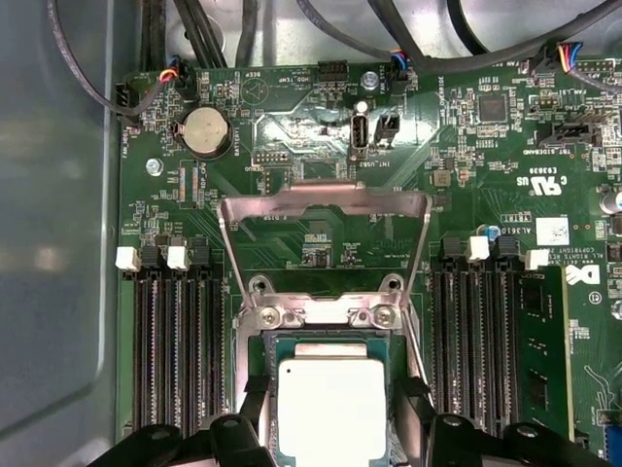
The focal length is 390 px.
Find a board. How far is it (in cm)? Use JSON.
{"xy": [467, 146], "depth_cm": 16.3}
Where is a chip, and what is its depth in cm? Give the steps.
Location: (493, 106)
Opposite edges: (478, 108), (506, 108)
Size in the image = 506 - 478 = 28 px
Real size ≈ 1.2 cm
Depth = focal length · real size / size in the image = 390 · 1.2 / 28 = 16.7 cm
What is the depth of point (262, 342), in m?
0.159
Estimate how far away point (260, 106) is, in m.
0.168
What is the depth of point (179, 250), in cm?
14.8
